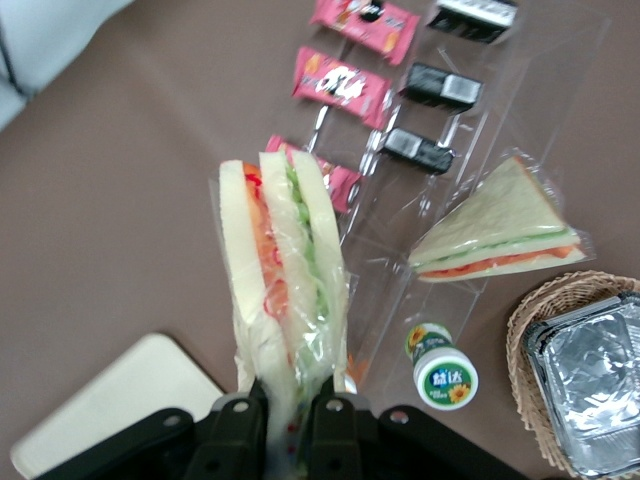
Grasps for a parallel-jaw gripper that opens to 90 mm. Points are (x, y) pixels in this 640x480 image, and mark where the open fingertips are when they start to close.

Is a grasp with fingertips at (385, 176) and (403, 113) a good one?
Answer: Yes

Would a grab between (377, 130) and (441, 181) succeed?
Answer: Yes

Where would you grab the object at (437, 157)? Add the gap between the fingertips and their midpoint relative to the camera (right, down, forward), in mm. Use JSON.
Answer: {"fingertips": [[403, 175], [422, 128]], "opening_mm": 54, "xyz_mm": [97, -97, 421]}

